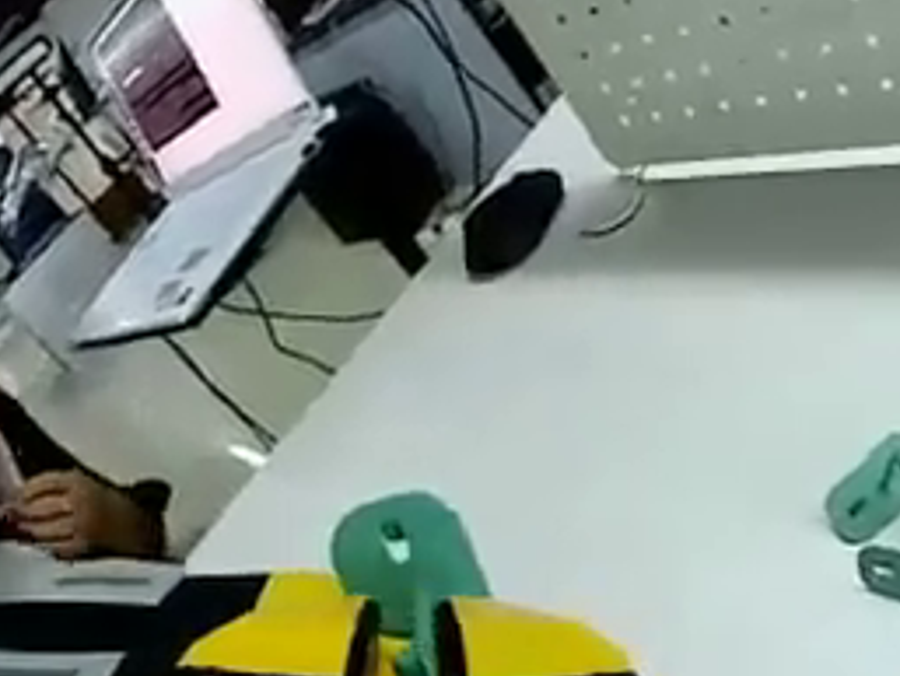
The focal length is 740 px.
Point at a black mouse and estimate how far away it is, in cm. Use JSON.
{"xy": [506, 229], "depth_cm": 53.7}
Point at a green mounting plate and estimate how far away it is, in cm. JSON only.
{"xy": [894, 474], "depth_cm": 21.3}
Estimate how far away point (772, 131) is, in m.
0.380
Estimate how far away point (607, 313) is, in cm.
41.0
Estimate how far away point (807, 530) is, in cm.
23.0
